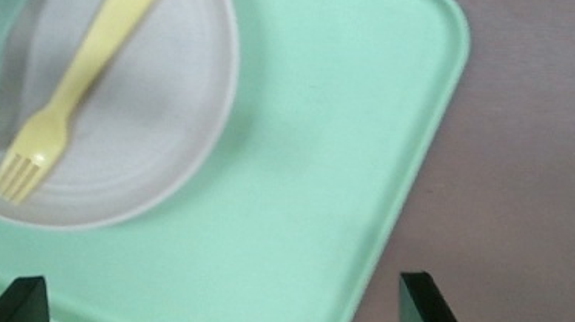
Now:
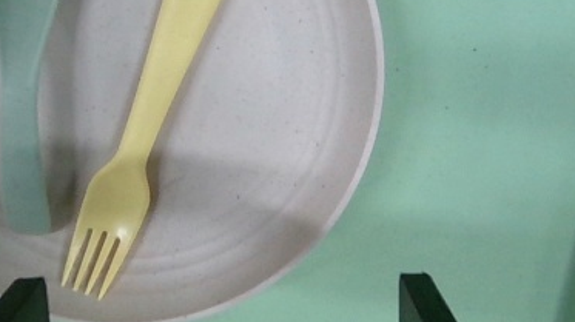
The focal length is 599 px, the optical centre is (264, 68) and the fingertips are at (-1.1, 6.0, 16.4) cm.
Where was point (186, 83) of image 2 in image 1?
[106, 67]
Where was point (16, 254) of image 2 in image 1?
out of view
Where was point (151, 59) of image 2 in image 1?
[85, 46]
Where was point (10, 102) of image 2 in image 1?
out of view
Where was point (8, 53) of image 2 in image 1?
out of view
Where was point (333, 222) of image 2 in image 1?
[184, 182]
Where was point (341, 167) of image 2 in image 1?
[196, 145]
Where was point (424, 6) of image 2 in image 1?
[282, 49]
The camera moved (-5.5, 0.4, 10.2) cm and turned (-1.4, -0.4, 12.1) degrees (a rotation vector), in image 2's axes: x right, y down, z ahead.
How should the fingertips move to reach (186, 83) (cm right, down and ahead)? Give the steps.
Same point in image 1: (106, 67)
Lens distortion: small
Without the rotation = (106, 67) rotated by (1.4, 0.4, -12.1) degrees = (112, 85)
Disparity in x = 112 - 186 = -74 px
Pixels from centre = 112 - 264 = -152 px
Depth = (focal length × move right - pixels from centre × move ahead) / disparity = (599 × (-5.5) - (-152) × 10.2) / (-74) = (-3294.5 - (-1550.4)) / (-74) = -1744.1 / (-74) = 23.6 cm
Right of the camera = (x - centre x) × depth / focal length = (186 - 264) × 23.6 / 599 = -3.1 cm
Down from the camera = (y - centre y) × depth / focal length = (83 - 68) × 23.6 / 599 = 0.6 cm
From the fingertips = (right, down, depth) - fingertips = (-3.1, 0.6, 23.6) - (-1.1, 6.0, 16.4) = (-2.0, -5.4, 7.2) cm
Between the fingers? no
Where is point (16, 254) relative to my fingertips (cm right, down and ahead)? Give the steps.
Same point in image 1: out of view, so can't triangulate
Depth by eye ≈ 24.5 cm
Right of the camera = (x - centre x) × depth / focal length = (16 - 264) × 24.5 / 599 = -10.1 cm
Down from the camera = (y - centre y) × depth / focal length = (254 - 68) × 24.5 / 599 = 7.6 cm
From the fingertips = (right, down, depth) - fingertips = (-10.1, 7.6, 24.5) - (-1.1, 6.0, 16.4) = (-9.0, 1.6, 8.1) cm
Between the fingers? no
